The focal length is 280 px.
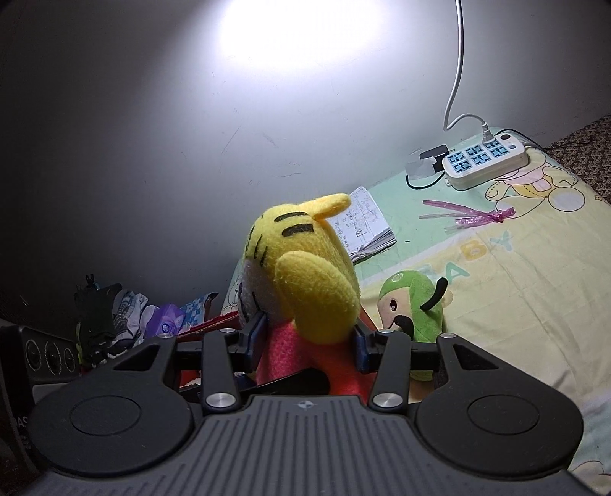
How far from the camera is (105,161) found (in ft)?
1.945

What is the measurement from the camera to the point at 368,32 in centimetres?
43.3

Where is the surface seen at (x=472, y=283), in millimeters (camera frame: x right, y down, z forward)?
(211, 46, 320)

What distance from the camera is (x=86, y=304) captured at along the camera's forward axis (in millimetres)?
705

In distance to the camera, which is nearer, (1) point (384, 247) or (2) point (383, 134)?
(1) point (384, 247)

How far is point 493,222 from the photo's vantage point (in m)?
0.362

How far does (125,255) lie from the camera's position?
0.776 m

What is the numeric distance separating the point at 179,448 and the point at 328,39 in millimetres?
606

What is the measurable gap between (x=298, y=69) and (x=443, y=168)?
0.354 meters

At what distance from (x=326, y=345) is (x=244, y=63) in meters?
0.565

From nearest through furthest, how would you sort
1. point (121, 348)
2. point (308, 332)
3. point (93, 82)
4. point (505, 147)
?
point (308, 332), point (505, 147), point (93, 82), point (121, 348)

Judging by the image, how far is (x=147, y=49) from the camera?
436 mm

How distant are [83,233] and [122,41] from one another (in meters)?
0.617

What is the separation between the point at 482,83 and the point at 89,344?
1.219 metres

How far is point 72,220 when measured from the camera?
698 mm

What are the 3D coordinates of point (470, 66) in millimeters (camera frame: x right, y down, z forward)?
(355, -393, 451)

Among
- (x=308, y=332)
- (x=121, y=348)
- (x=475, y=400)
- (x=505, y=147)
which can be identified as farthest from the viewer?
(x=121, y=348)

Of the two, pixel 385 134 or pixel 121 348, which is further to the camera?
pixel 121 348

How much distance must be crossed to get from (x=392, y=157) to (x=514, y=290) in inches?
16.16

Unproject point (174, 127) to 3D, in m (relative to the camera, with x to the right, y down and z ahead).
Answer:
(-0.301, -0.273, 0.554)

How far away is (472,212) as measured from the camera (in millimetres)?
399

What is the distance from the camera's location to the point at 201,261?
0.778 m
